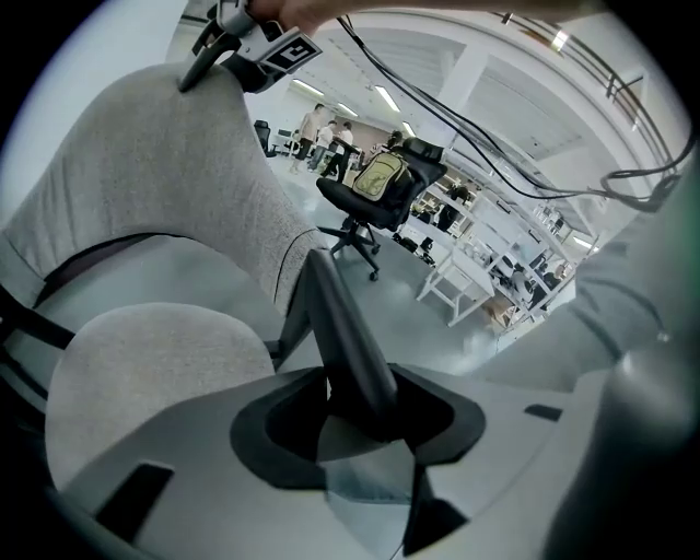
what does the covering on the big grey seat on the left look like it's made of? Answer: grey woven fabric
How far from the camera would you say the point at x=475, y=177 is? I need it in centimetres. Roughly is fine. Answer: The depth of the point at x=475, y=177 is 135cm.
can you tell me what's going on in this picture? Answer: it's a fisheye view of a bright indoor workspace, with a grey chair up close, a bag on a black office chair, and some people and cluttered tables in the background.
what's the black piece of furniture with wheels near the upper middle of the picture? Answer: an office chair
